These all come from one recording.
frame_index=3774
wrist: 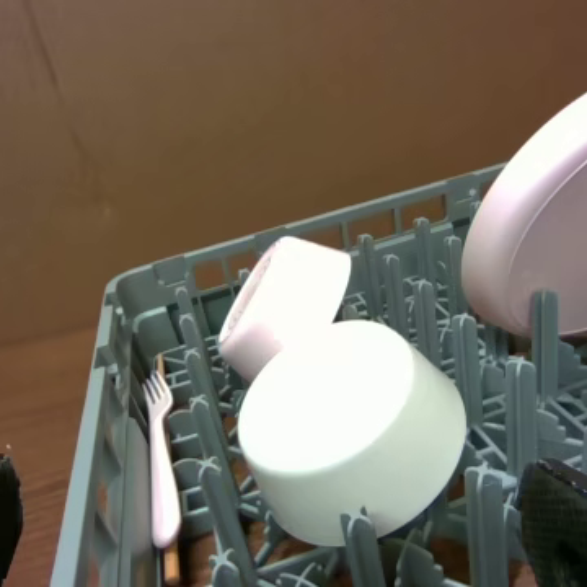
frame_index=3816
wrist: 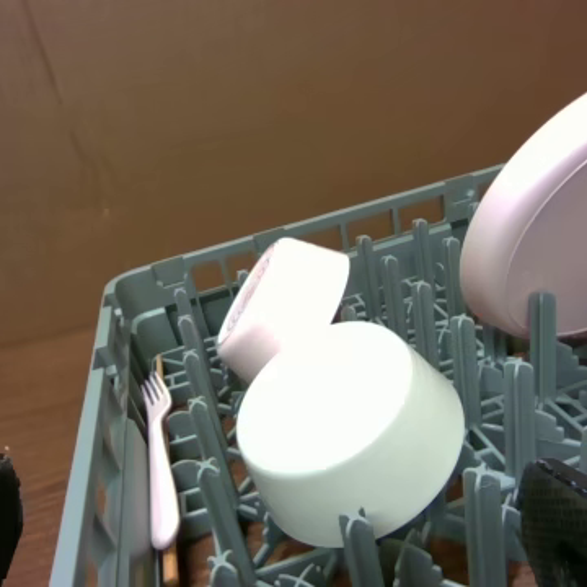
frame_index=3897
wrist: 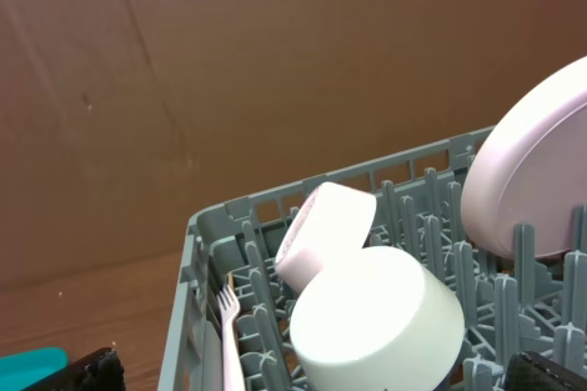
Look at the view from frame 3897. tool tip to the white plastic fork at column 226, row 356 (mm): 256
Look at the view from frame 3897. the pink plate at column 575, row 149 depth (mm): 278
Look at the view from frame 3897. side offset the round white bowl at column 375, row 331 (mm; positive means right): 34
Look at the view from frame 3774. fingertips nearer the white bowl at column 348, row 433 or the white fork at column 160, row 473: white bowl
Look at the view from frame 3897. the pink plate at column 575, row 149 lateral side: right
